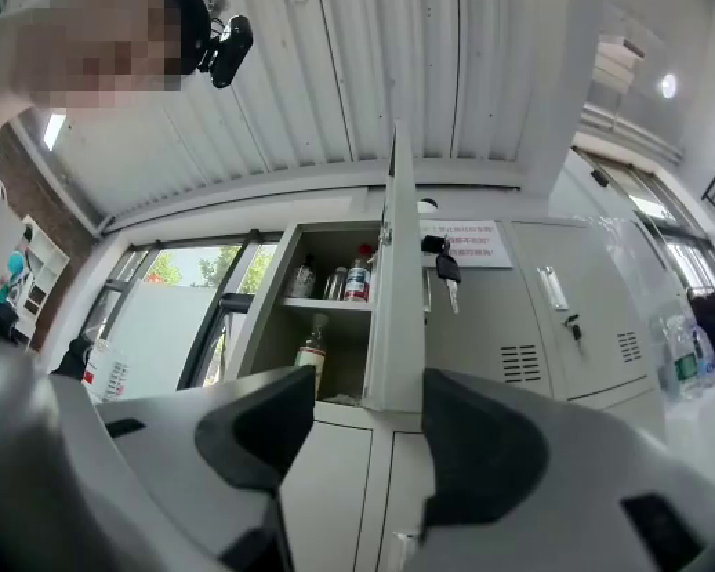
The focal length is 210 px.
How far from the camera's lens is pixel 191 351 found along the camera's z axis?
1.16 metres

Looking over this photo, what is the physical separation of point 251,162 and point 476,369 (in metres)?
1.96

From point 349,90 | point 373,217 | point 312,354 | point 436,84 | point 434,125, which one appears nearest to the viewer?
point 312,354

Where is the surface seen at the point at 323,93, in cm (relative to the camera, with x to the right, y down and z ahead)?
(-22.7, -120.6, 99.7)

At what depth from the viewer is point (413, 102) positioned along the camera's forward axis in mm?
987

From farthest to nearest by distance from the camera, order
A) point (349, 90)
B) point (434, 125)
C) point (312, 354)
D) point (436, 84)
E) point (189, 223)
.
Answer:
point (189, 223)
point (434, 125)
point (349, 90)
point (436, 84)
point (312, 354)

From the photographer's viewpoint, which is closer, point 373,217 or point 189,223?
point 373,217

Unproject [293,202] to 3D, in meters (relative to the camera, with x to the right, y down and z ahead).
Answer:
(-0.479, -0.611, 1.432)

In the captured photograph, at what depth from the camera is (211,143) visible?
1.31 m

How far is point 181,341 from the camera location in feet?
4.39

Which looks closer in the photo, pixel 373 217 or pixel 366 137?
pixel 373 217

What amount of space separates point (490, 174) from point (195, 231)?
270.6 cm

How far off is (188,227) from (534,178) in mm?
3078

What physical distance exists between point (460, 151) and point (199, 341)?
2.22 metres

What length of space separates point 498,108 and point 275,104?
148.5 centimetres

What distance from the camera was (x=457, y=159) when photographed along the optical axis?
48.88 inches

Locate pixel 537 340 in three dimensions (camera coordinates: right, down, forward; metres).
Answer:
(0.317, 0.104, 0.295)

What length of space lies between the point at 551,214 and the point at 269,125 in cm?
203.8

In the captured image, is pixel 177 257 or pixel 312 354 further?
pixel 177 257

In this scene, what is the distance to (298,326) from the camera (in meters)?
0.56

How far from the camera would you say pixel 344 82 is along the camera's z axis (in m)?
0.92

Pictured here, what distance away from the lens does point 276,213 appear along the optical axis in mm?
1535

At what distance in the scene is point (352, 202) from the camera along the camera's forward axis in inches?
50.93
